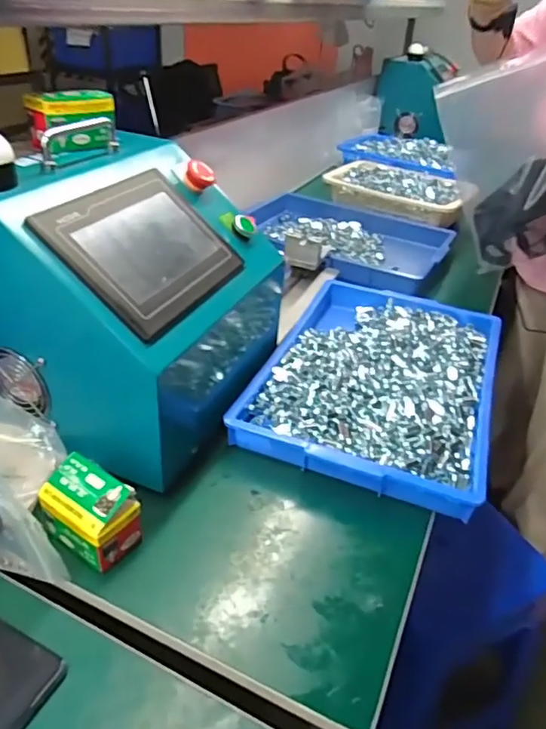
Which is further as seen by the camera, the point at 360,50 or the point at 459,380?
the point at 360,50

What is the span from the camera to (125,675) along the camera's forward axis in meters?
0.441

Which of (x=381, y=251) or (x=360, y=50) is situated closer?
(x=381, y=251)

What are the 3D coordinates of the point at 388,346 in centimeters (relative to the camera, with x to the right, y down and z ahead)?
(16.4, -2.5, 77.7)

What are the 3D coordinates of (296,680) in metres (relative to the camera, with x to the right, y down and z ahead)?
(0.019, 0.254, 0.442)

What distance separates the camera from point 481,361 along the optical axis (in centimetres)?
77.4

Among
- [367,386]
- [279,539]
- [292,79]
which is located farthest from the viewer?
[292,79]

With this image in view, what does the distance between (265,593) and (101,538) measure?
6.15 inches

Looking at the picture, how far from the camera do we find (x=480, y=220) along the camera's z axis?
105.9 centimetres

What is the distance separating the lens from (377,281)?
1.008 metres

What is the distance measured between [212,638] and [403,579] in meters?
0.188

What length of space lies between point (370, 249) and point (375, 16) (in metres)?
1.621

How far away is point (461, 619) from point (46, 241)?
2.709 ft

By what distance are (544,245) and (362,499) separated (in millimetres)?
720

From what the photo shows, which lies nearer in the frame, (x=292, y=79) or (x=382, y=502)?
(x=382, y=502)

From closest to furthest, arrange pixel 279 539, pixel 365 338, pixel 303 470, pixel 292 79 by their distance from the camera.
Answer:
pixel 279 539 → pixel 303 470 → pixel 365 338 → pixel 292 79

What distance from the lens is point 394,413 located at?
2.214ft

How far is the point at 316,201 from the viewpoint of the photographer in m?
1.326

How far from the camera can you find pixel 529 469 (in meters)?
1.347

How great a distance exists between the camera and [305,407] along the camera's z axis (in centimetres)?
65.7

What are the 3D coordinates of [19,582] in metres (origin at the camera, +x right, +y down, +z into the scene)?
(-0.225, 0.194, 0.489)

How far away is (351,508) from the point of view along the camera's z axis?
0.600 metres

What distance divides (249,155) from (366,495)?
102.8 centimetres
